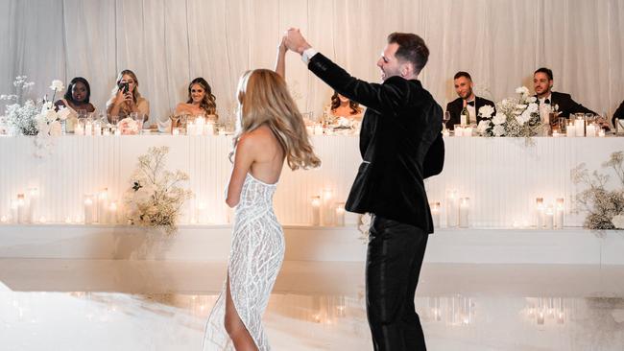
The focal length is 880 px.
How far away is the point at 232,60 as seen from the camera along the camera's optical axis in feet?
33.0

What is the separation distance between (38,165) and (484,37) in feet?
17.1

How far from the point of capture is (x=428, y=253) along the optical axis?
6.75 m

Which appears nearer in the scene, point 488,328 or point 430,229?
point 430,229

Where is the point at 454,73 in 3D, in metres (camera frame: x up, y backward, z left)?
(1.15, -9.87, -1.60)

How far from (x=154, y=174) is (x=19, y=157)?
1.12 metres

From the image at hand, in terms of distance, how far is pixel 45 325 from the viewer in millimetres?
4531

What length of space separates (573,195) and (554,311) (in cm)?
208

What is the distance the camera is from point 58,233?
6930mm

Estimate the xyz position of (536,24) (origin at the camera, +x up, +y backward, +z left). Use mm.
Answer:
(1693, -9820, -2510)

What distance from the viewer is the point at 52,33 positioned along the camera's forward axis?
10.2m

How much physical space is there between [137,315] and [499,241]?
3120mm

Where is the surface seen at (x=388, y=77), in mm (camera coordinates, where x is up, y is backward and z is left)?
(365, -3250, -283)

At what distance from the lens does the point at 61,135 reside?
700cm

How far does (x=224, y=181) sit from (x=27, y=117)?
5.59 ft

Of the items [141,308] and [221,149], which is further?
[221,149]

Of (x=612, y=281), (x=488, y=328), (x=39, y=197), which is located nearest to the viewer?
(x=488, y=328)

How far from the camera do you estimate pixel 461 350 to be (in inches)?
161

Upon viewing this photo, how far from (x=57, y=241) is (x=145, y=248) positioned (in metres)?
0.72

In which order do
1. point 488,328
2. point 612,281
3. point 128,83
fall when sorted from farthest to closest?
point 128,83 → point 612,281 → point 488,328

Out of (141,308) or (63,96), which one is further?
(63,96)

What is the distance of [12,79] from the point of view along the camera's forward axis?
10.2m

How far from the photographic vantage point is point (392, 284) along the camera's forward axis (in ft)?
10.4
